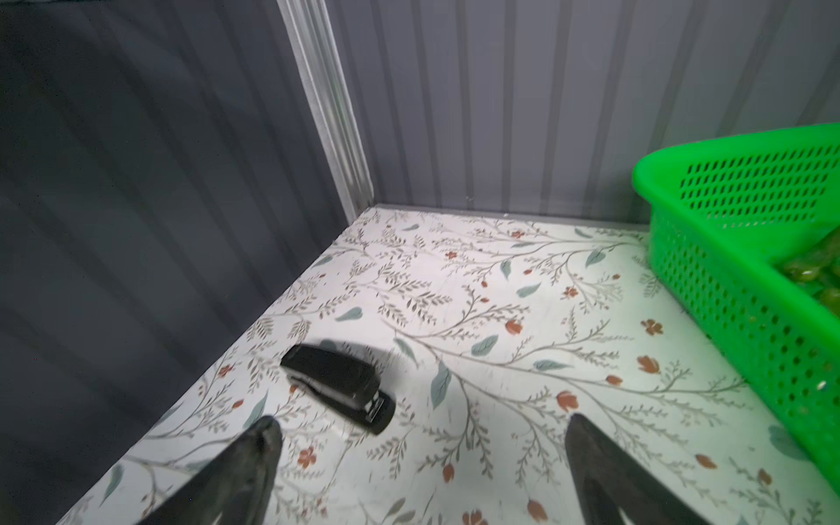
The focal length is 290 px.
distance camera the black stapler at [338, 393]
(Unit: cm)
21.0 centimetres.
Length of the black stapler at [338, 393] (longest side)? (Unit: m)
0.105 metres.
